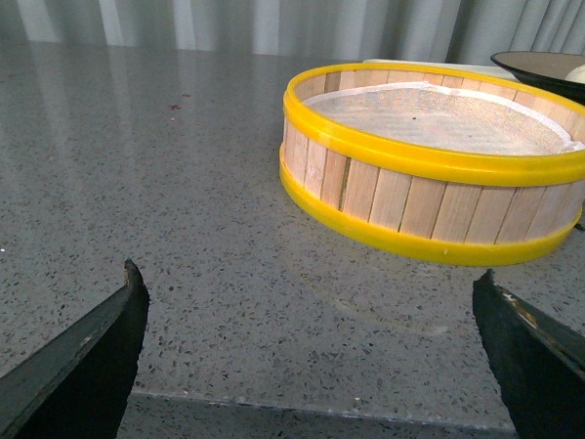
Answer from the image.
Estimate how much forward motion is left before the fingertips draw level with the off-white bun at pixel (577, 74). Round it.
33 centimetres
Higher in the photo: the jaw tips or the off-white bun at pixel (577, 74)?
the off-white bun at pixel (577, 74)
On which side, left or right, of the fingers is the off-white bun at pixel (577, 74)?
right
